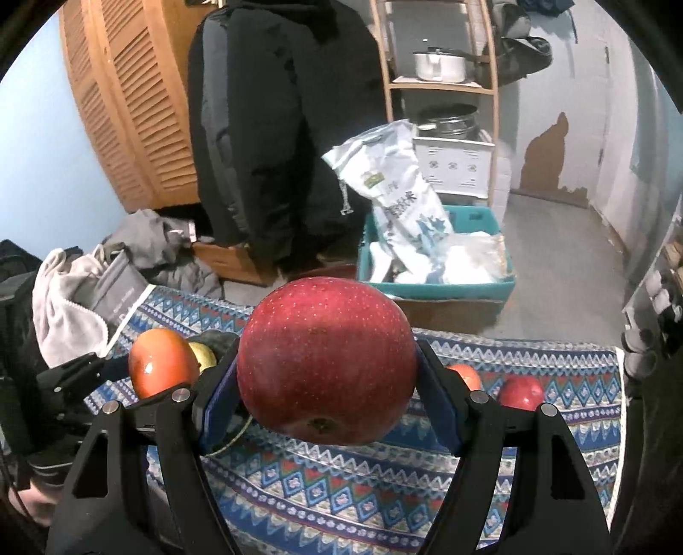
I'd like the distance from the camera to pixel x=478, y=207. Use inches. About 24.5 inches from the camera.
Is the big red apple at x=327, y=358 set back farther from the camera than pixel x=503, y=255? no
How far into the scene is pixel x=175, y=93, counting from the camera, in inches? Its depth is about 20.2 inches.
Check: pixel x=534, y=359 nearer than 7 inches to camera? no
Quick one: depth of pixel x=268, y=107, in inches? Looks like 18.2 inches.
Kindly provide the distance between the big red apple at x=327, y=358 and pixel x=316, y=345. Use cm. Around 0.5 centimeters, point to point.
